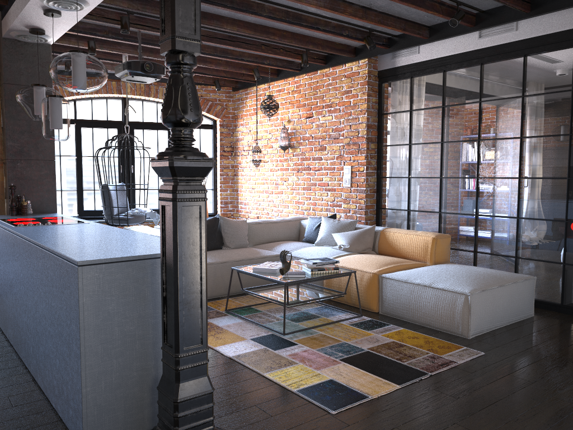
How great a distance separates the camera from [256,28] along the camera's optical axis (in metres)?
4.99

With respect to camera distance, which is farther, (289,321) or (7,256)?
(289,321)

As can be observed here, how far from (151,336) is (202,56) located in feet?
15.9

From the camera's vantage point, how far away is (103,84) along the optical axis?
10.9 feet

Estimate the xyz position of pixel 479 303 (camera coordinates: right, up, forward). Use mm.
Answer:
(1449, -637, 3720)

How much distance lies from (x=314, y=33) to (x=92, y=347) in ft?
13.9

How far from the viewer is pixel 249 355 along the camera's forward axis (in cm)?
331

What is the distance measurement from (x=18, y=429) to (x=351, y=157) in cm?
461

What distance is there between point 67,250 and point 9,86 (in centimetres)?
286

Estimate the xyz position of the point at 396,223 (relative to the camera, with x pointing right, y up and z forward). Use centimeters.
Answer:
(129, -6, 583)

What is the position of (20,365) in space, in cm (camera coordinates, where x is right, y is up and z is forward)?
(-168, -93, 314)

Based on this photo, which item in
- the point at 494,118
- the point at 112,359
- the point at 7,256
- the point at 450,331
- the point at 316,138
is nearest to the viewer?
the point at 112,359

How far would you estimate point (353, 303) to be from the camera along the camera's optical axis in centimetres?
456

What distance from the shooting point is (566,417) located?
97.5 inches

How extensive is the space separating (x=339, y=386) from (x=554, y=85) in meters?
3.33

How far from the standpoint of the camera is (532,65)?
4.51m

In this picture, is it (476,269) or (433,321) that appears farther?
(476,269)

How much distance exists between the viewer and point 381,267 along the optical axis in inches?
177

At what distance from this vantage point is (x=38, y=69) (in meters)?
4.19

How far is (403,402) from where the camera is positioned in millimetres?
2641

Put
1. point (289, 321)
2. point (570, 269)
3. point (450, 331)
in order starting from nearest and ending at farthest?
point (450, 331), point (289, 321), point (570, 269)

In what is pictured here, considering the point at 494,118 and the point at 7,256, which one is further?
the point at 494,118

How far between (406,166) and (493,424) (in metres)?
3.65
